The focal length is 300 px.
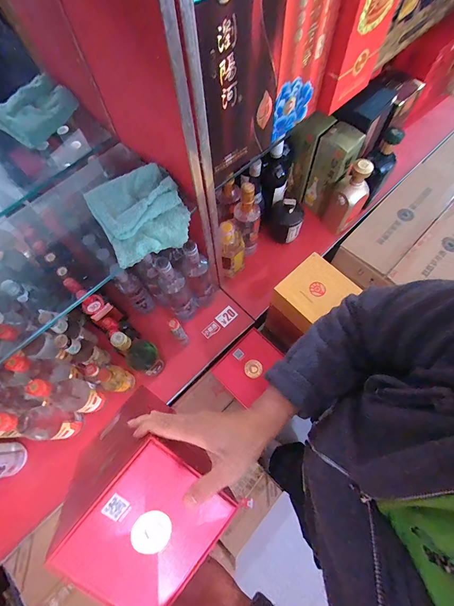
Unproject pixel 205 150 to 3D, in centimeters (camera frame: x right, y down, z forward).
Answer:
(-3.3, -23.6, 47.3)

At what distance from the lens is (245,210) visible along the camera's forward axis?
825 millimetres

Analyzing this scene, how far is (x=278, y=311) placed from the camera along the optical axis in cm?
76.6

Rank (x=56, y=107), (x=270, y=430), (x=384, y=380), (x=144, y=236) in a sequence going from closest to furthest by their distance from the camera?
(x=384, y=380)
(x=270, y=430)
(x=144, y=236)
(x=56, y=107)

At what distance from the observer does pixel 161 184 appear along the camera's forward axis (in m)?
0.53

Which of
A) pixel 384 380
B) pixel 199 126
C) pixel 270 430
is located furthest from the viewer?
pixel 199 126

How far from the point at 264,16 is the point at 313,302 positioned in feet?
1.61

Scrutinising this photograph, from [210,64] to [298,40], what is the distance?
188 millimetres

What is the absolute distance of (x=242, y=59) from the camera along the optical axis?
0.42m

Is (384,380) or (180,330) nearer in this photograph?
(384,380)

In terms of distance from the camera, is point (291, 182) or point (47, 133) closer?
point (47, 133)

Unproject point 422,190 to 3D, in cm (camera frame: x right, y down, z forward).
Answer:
(66.2, -38.1, 102.9)

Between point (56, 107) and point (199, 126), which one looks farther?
point (56, 107)

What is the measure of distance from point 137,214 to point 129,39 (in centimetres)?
22.5

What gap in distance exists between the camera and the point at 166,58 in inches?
13.33

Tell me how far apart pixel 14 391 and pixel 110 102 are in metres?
0.62

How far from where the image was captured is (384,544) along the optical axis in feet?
0.75

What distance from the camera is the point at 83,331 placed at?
0.81 m

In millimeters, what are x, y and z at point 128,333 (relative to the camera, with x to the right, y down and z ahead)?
(-254, 79, 787)

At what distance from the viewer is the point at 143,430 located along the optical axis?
33.6cm

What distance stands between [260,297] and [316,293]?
0.26m

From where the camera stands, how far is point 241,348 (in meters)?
0.75

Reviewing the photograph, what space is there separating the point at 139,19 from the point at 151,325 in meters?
0.66
